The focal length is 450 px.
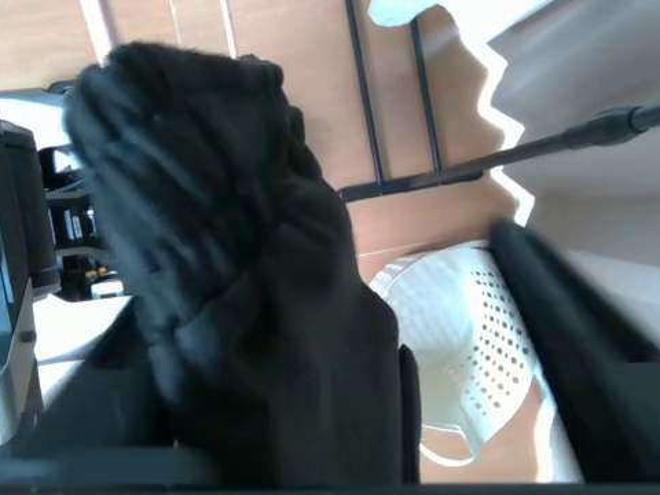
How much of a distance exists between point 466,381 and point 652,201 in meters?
0.545

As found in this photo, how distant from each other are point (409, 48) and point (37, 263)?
3.478ft

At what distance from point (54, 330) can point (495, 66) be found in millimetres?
1224

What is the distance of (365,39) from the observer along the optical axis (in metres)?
1.168

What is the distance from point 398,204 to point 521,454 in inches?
29.11

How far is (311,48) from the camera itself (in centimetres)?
116.0

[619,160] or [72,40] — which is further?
[72,40]

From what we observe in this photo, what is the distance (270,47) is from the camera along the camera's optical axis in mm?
1148

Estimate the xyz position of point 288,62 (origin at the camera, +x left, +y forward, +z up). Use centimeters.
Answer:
(11.1, 115.1, 48.5)

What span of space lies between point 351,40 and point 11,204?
3.320 feet

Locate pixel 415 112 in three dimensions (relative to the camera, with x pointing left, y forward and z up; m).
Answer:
(-0.232, 1.204, 0.370)

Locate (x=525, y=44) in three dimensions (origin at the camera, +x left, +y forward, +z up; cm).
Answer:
(-43.5, 98.1, 45.3)

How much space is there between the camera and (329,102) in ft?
3.843

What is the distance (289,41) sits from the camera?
1153mm

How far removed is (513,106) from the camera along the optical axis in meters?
1.132

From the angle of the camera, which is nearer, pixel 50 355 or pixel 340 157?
pixel 50 355

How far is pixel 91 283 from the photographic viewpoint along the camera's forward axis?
2.985ft

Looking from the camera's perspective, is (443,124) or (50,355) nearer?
(50,355)

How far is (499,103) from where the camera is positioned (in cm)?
116.9

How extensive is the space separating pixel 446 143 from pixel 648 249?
583 mm

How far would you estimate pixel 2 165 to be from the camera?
0.358 metres
